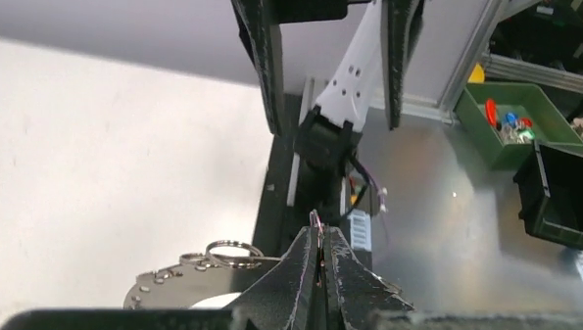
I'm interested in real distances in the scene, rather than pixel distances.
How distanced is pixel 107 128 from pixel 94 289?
10.98 inches

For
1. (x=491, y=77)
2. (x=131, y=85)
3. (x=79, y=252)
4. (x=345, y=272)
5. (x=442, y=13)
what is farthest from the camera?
(x=491, y=77)

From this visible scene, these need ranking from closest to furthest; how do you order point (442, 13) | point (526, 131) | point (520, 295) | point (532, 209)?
point (520, 295) → point (532, 209) → point (442, 13) → point (526, 131)

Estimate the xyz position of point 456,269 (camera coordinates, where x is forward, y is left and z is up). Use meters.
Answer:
(0.581, -0.235, -0.150)

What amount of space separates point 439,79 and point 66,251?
0.682 meters

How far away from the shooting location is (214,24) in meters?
0.806

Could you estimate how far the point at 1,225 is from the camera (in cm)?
53.9

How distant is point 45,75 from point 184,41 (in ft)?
0.792

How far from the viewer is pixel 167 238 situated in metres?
0.557

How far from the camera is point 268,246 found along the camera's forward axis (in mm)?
569

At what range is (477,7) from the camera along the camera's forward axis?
0.695 m

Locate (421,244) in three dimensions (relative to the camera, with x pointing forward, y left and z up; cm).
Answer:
(60.6, -19.2, -11.7)

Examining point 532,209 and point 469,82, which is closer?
point 532,209

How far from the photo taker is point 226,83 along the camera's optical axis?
817mm

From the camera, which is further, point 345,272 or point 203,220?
point 203,220

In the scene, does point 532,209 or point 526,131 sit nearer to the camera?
point 532,209

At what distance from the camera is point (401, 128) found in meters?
0.796

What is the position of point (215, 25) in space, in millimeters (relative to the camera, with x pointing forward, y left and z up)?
(808, 139, 255)

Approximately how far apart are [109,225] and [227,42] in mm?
426

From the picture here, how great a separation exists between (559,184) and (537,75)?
163.5 centimetres

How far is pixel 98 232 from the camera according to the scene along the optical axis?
0.550 m

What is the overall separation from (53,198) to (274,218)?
290 mm

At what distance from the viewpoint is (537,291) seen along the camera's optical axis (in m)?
0.574
